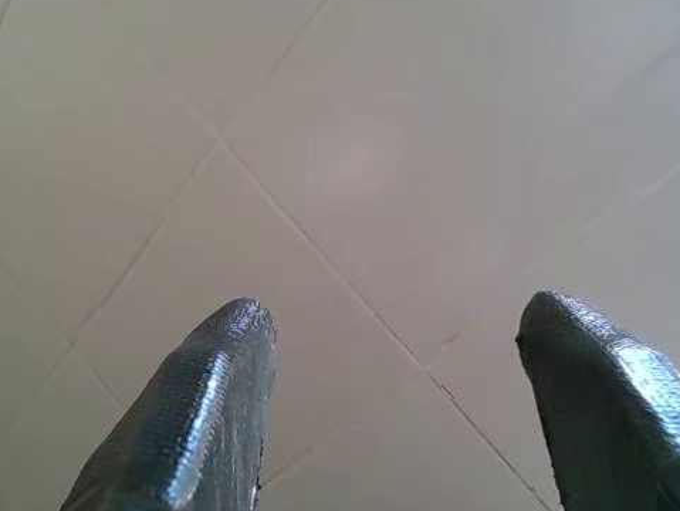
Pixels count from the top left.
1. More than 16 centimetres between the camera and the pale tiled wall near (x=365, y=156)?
Yes.
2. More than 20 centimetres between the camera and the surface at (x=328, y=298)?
Yes.
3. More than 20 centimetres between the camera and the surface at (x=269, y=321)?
No.
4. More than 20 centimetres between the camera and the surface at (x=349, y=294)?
Yes.
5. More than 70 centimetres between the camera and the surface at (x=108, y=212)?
No.
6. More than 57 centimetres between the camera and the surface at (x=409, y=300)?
No.
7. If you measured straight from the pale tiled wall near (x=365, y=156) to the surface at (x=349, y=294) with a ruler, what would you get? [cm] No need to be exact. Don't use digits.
Nine centimetres.
